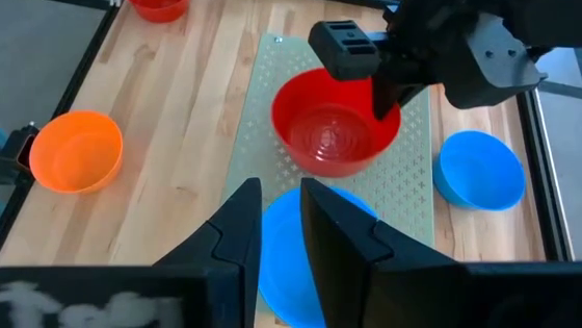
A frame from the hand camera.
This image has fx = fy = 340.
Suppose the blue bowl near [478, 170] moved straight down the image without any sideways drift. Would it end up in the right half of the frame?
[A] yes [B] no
[A]
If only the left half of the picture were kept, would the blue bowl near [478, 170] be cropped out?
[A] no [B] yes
[B]
